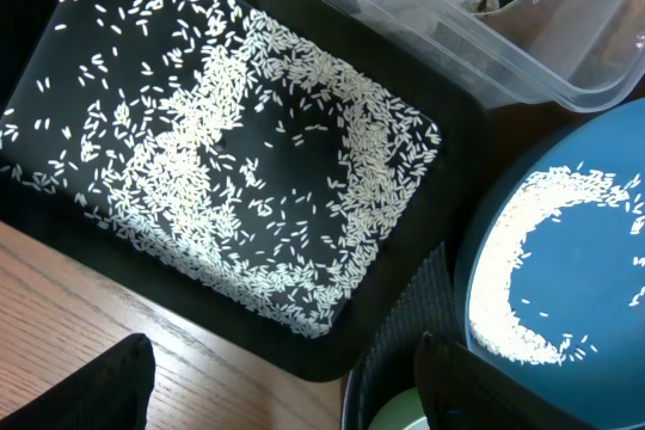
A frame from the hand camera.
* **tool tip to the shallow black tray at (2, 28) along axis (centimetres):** 16.6
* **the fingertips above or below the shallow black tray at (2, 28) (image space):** below
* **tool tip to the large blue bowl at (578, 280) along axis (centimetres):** 14.7
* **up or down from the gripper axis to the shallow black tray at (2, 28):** up
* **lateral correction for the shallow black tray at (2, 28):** left
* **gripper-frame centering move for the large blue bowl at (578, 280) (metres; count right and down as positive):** 0.200, 0.083
